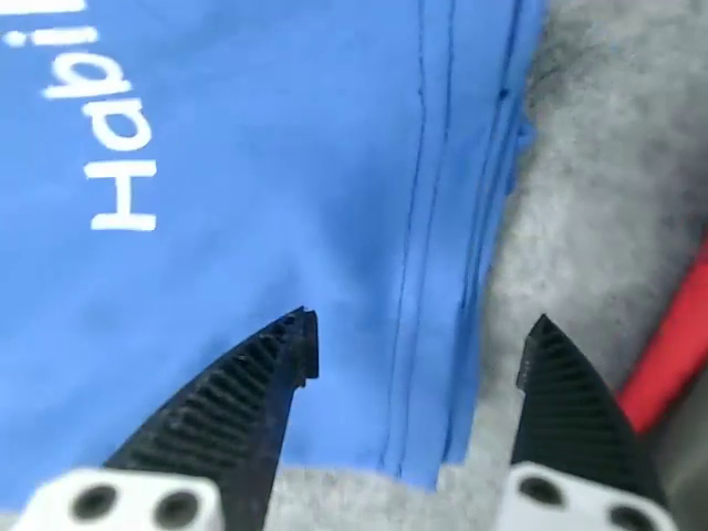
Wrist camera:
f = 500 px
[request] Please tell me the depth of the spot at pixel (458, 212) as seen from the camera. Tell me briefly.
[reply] Around 5.6 inches.
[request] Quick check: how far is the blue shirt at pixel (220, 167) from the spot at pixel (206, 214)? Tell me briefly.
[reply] Around 0.6 inches, point to point.
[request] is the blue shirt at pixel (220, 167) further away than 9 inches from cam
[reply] no
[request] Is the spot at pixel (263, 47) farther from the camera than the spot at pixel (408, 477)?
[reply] no
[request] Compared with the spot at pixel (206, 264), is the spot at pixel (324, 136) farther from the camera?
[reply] no
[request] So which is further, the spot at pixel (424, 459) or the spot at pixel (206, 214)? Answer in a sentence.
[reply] The farther one is the spot at pixel (424, 459).
